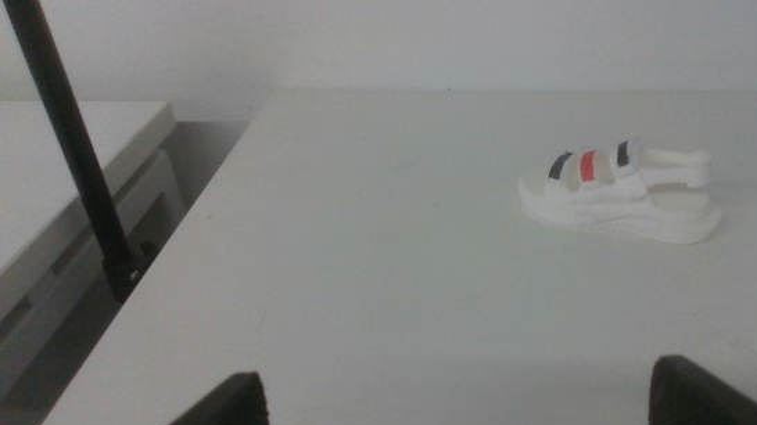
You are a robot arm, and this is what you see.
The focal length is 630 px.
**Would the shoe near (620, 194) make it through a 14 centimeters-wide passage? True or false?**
True.

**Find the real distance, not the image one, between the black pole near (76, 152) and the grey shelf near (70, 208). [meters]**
The segment joining the black pole near (76, 152) and the grey shelf near (70, 208) has a length of 0.047 meters.

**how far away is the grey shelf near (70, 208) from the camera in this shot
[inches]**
From the lens, the grey shelf near (70, 208) is about 17.3 inches away.

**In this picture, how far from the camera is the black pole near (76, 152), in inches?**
Seen from the camera, the black pole near (76, 152) lies at a depth of 16.3 inches.

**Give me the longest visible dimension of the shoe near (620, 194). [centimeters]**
Lengthwise, the shoe near (620, 194) comes in at around 10.7 centimeters.

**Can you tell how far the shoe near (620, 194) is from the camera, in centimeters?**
In this image, the depth of the shoe near (620, 194) is roughly 41.4 centimeters.

